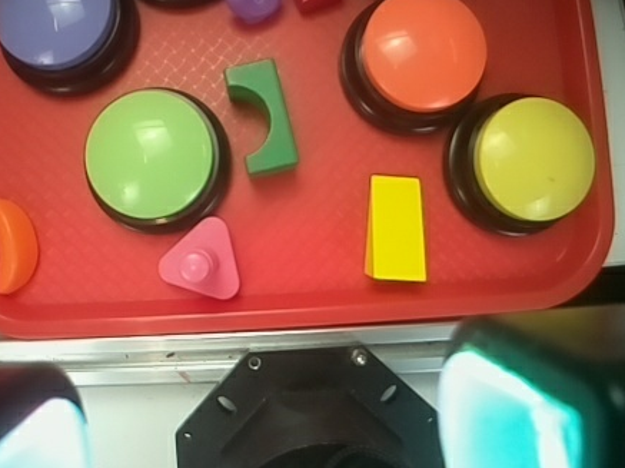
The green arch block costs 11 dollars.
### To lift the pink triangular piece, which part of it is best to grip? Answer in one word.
Knob

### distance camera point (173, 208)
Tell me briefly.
Roughly 9.9in from the viewpoint.

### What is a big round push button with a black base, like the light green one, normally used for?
Being pressed to trigger something

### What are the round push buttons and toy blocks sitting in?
A red tray

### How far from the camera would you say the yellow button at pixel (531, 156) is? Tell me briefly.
That's 10.5in.

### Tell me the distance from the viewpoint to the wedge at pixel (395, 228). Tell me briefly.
11.0in from the camera.

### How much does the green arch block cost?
The green arch block costs 11 dollars.

